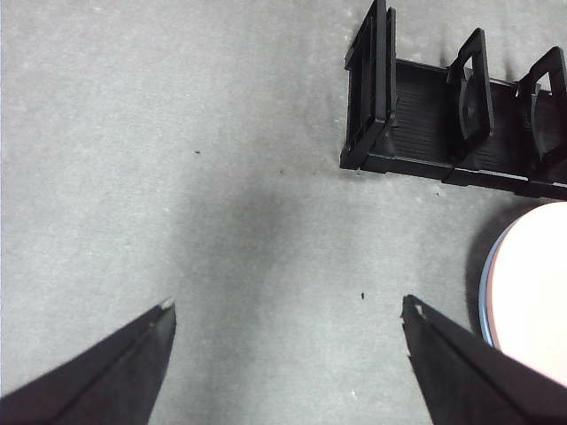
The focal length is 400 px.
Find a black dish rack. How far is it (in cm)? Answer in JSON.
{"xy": [442, 114], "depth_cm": 39.7}
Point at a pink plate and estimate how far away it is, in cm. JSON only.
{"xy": [531, 284], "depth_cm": 36.2}
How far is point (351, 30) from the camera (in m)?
0.416
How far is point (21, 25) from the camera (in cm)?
34.7
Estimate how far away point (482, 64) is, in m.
0.330
